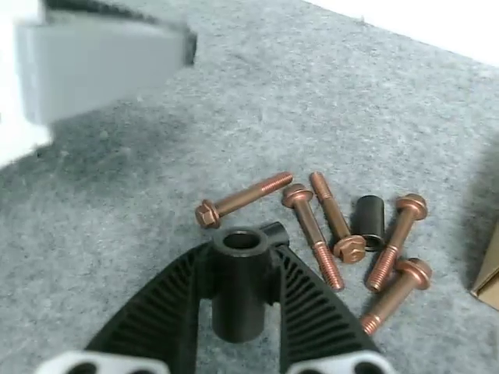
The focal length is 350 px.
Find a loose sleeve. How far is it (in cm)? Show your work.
Position in the image: (368, 220)
Edges: (367, 195), (367, 250)
Size in the image = 250 - 195 = 55 px
Physical size ≈ 3.6 cm
Distance = focal length × physical size / size in the image = 350 × 3.6 / 55 = 22.9 cm
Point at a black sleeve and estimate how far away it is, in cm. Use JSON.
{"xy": [240, 300], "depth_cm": 11.7}
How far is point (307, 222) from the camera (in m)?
0.221
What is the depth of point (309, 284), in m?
0.104
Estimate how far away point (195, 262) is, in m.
0.112
